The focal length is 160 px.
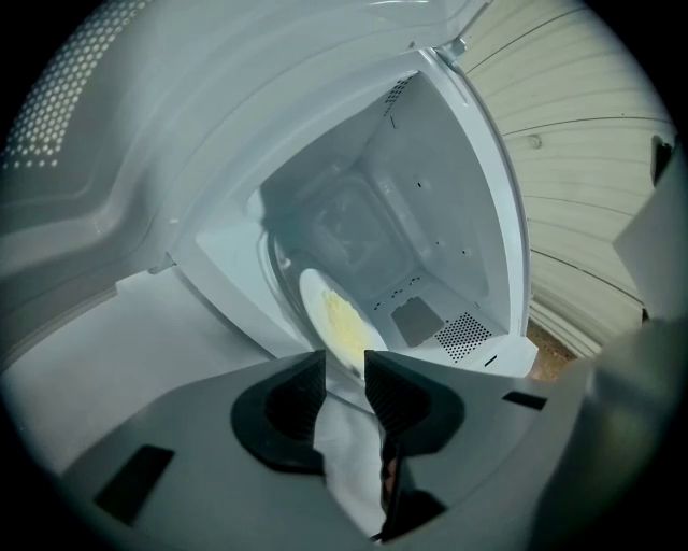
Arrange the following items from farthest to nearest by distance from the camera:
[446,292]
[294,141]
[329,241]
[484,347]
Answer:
[329,241] > [446,292] > [484,347] > [294,141]

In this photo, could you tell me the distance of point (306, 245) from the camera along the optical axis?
33.3cm

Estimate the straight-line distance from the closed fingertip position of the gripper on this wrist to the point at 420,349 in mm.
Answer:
172

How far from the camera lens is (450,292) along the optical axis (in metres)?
0.273

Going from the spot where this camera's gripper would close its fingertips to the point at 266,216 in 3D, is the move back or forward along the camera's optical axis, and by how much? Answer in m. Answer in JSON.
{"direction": "forward", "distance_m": 0.067}

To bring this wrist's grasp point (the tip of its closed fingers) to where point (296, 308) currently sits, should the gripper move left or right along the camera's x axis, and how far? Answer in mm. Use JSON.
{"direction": "left", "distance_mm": 48}

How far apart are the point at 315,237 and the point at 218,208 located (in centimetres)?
25.6

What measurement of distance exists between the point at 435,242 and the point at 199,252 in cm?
30.6

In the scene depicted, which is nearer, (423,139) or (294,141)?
(294,141)

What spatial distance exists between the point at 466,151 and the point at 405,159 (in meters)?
0.095

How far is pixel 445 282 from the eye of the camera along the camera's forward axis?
0.960ft

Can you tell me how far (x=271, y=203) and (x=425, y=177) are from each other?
0.182m

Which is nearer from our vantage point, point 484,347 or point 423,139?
point 423,139

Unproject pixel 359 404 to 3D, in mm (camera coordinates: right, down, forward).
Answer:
(16, 144, 152)

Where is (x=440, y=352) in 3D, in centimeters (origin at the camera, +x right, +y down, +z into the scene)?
(13.7, 11.4, 20.3)

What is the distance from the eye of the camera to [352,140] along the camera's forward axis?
15.1cm

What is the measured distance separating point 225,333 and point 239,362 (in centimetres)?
2.6

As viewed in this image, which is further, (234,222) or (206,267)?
(234,222)

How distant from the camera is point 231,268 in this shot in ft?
0.317

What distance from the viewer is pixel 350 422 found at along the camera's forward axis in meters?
0.152

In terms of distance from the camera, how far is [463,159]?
0.284 feet

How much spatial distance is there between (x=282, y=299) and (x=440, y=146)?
0.174 meters

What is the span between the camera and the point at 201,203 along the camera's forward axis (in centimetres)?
6.7

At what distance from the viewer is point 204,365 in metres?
0.079

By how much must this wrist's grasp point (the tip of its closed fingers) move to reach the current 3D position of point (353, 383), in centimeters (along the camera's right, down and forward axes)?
(-0.1, 5.0, 2.7)

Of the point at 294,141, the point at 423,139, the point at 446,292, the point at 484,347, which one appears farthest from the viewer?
the point at 446,292

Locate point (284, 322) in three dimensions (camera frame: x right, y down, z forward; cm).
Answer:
(-4.4, 3.5, 11.1)
